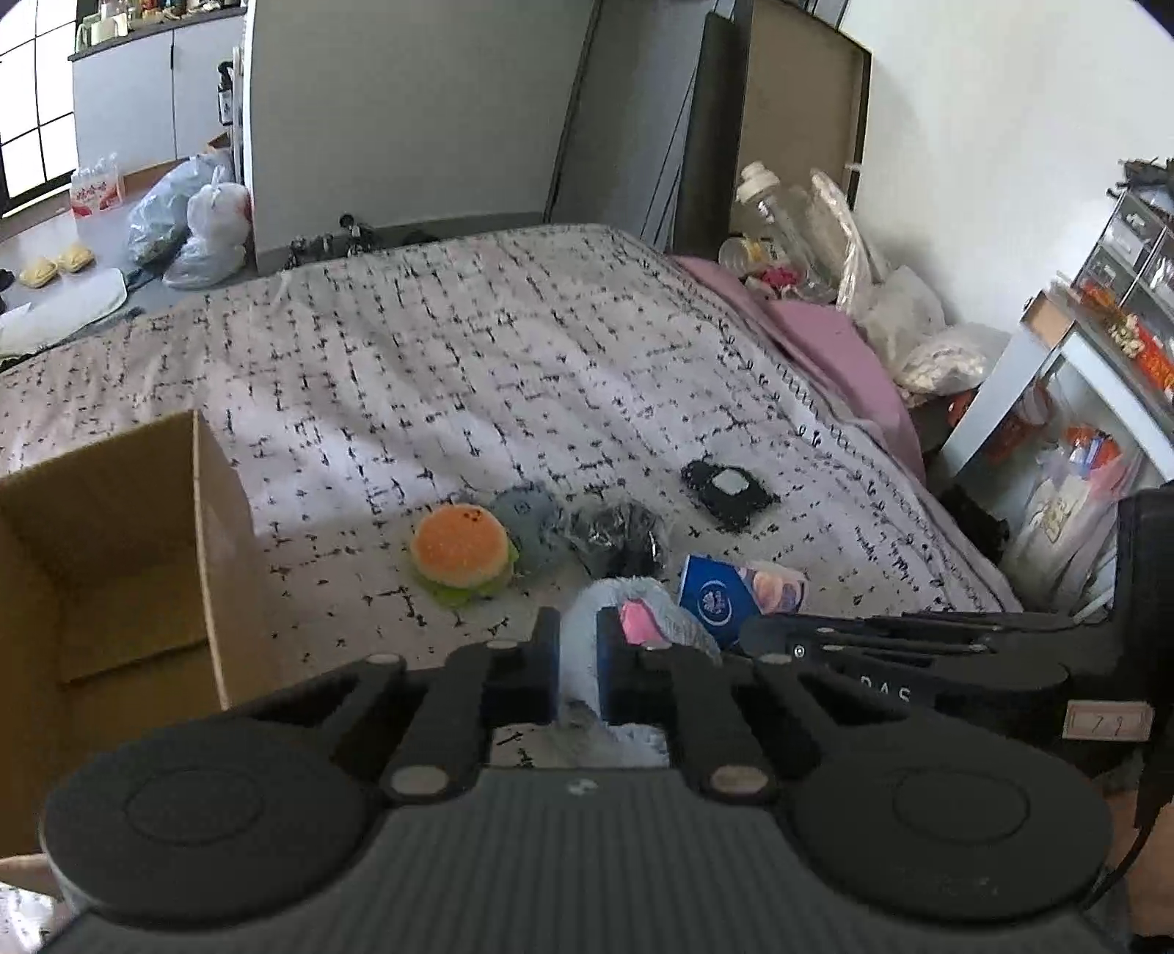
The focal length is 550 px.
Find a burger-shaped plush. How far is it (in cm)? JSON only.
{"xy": [462, 555], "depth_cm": 28.5}
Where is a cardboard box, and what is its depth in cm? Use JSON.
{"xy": [132, 571], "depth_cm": 24.7}
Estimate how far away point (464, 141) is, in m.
1.31
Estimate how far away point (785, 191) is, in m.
0.67
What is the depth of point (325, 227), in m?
1.28
